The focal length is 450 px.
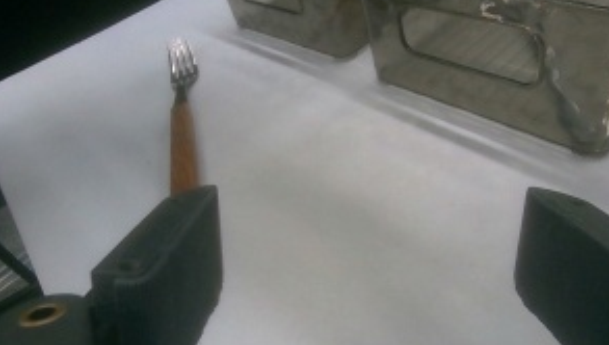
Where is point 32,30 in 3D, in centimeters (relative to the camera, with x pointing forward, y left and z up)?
(106.2, 61.7, 32.3)

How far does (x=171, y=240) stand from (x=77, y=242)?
22.5 centimetres

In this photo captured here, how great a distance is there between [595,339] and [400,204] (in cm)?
14.9

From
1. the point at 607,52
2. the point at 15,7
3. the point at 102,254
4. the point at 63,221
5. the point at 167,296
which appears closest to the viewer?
the point at 167,296

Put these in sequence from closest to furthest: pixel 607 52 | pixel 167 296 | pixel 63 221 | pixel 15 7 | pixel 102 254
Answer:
pixel 167 296 < pixel 607 52 < pixel 102 254 < pixel 63 221 < pixel 15 7

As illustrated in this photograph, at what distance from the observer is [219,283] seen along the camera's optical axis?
0.104 metres

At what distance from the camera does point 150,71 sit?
40.5cm

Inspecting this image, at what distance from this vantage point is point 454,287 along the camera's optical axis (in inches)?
7.30

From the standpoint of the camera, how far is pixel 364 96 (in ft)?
0.974

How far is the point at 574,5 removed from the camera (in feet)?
0.560

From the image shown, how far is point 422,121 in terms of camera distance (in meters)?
0.264

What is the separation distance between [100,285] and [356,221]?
0.168 metres

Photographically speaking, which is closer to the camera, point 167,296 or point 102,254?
point 167,296

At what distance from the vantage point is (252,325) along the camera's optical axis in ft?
0.653

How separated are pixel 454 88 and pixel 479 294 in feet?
0.400

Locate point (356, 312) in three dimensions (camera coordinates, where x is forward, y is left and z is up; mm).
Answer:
(190, -22, -60)

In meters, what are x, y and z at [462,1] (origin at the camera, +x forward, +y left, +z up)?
(0.210, -0.074, 0.081)

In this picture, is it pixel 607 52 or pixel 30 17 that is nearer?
pixel 607 52

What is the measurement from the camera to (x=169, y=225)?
0.271 ft

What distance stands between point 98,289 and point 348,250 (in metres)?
0.157

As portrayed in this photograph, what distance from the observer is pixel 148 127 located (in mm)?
339

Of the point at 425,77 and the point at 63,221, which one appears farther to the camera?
the point at 63,221

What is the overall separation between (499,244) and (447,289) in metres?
0.032
